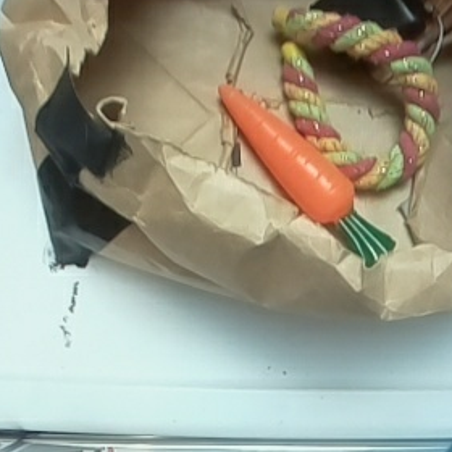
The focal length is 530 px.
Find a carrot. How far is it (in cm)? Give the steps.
Position in the image: (320, 191)
Opposite edges: (284, 189), (320, 152)
Size in the image = √((320 − 284)² + (189 − 152)²) = 52 px
Real size ≈ 2.7 cm
Distance = focal length × real size / size in the image = 530 × 2.7 / 52 = 27.5 cm
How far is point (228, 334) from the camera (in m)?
0.283
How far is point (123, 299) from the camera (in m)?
0.285
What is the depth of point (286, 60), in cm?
29.4
